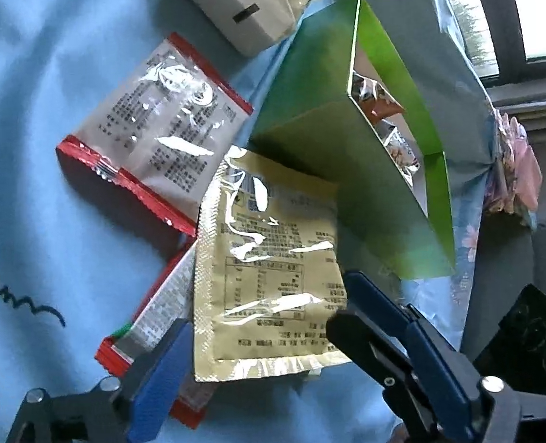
> Distance from camera: which is greater, the spot at (509, 268) or the spot at (264, 380)?
the spot at (509, 268)
> From the camera's point of view, is the spot at (444, 224) or the spot at (540, 85) farther away?
the spot at (540, 85)
> What's the depth to the spot at (308, 415)? [centimeters] Round it.
17 cm
> Is the gap between the camera and the spot at (87, 97) smaller than 20 cm? Reply YES or NO.
YES
> Camera distance of the spot at (71, 284)? [centimeters] Round it.
9 cm
> Straight-line distance, the spot at (444, 224) to the spot at (264, 380)? [centimeters] Round it.
30 cm
